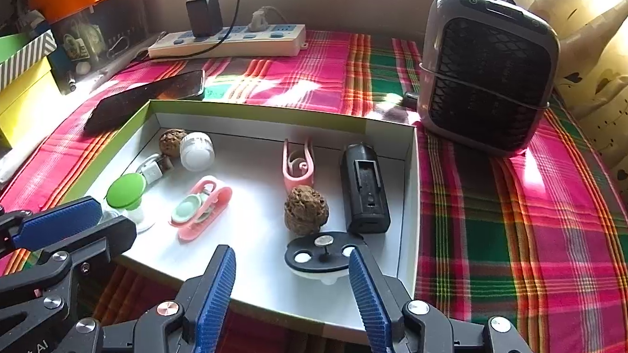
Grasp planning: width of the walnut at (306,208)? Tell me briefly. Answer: Approximately 1.0 inches.
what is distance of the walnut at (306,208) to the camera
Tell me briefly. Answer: It's about 6.5 inches away.
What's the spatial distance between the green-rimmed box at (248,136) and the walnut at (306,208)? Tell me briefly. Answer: roughly 4.3 inches
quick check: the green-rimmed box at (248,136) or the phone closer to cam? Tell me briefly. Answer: The green-rimmed box, it seems.
